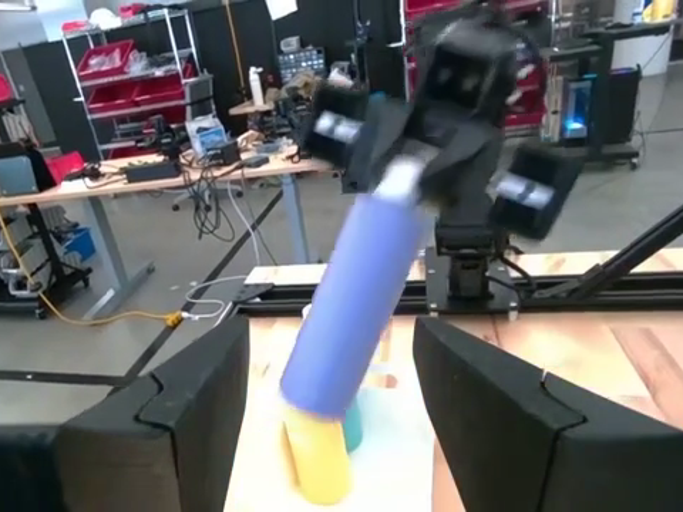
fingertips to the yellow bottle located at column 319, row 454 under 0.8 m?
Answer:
Yep
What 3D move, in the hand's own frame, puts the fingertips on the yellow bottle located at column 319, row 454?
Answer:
0.012 m right, 0.241 m down, 0.222 m forward
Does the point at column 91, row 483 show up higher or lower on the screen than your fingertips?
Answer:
Lower
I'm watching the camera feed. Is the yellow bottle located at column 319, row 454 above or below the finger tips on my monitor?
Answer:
Below
